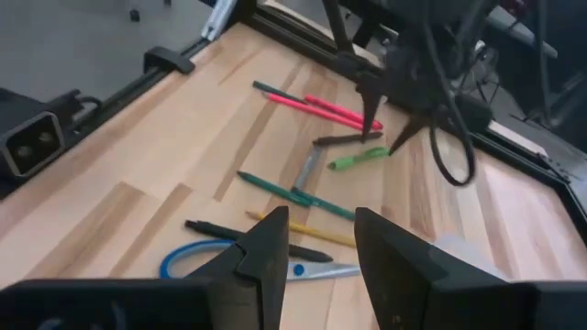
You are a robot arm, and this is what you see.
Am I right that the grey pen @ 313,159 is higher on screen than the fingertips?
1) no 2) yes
2
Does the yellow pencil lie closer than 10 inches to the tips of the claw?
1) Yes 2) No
1
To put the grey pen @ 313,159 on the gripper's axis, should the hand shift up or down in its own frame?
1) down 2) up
1
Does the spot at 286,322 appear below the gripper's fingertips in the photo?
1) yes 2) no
1
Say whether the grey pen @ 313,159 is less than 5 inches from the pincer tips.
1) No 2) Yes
1
